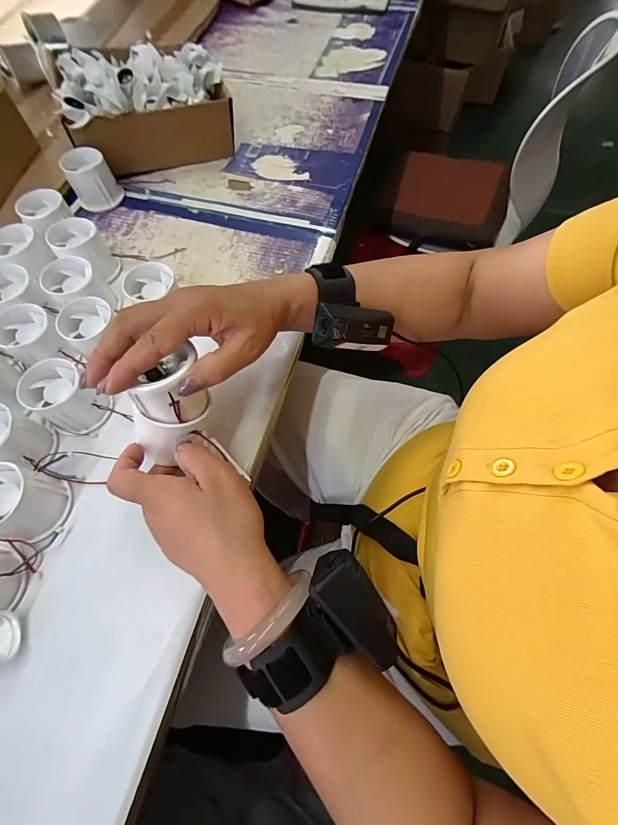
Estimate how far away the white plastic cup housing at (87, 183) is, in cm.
44.1
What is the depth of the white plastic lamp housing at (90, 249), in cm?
38.2
